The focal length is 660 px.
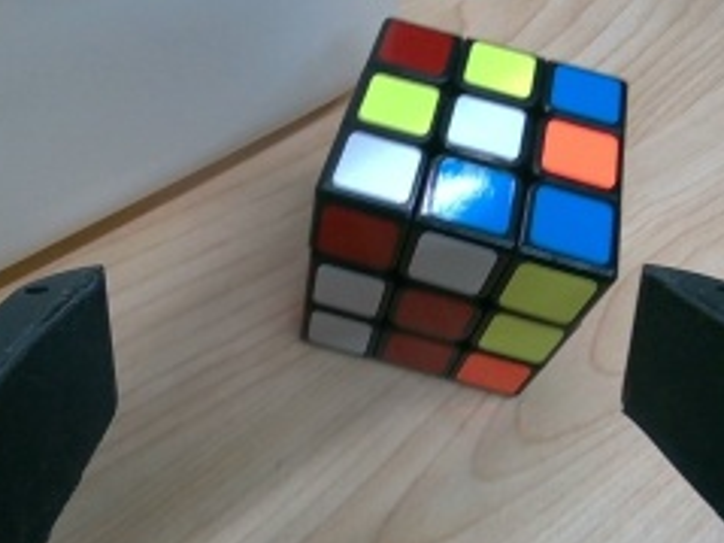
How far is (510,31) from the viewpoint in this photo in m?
0.247

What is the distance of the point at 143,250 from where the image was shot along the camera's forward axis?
0.173 meters

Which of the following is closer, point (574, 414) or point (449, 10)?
point (574, 414)

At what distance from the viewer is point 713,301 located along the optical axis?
0.084 m

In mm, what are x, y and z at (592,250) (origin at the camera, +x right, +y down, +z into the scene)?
(41, -4, 121)

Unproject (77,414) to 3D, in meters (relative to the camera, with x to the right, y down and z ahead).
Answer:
(-0.036, 0.018, 0.081)

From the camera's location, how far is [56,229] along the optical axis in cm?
14.8

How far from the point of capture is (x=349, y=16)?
174 mm

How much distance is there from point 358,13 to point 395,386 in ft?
0.323

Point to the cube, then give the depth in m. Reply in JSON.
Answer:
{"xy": [471, 204], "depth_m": 0.123}

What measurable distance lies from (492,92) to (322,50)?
0.179 feet

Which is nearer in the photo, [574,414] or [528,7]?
[574,414]

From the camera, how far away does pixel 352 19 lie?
0.176m

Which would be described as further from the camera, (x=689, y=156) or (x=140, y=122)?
(x=689, y=156)

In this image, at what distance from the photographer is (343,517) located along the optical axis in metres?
0.144

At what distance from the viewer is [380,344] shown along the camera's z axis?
15.7 centimetres

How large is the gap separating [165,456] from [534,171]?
0.325ft

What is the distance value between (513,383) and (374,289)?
0.044 m
